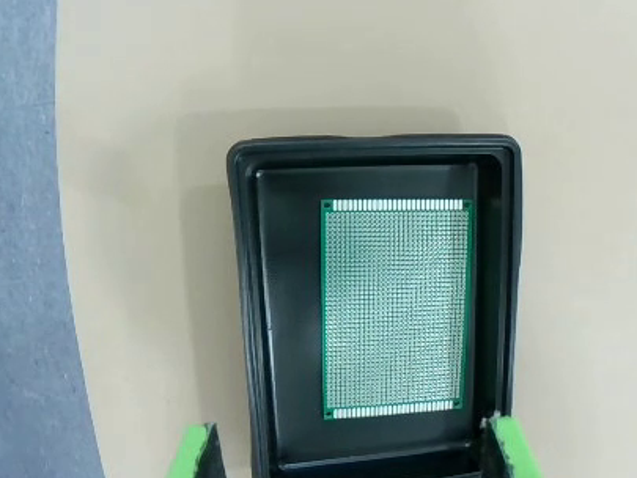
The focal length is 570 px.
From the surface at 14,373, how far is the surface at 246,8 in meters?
1.188
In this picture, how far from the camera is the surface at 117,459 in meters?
0.296
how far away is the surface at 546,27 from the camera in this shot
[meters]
0.282
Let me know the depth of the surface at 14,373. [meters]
1.155
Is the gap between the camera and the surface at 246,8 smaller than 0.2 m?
no
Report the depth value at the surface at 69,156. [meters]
0.267
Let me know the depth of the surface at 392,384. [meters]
0.300
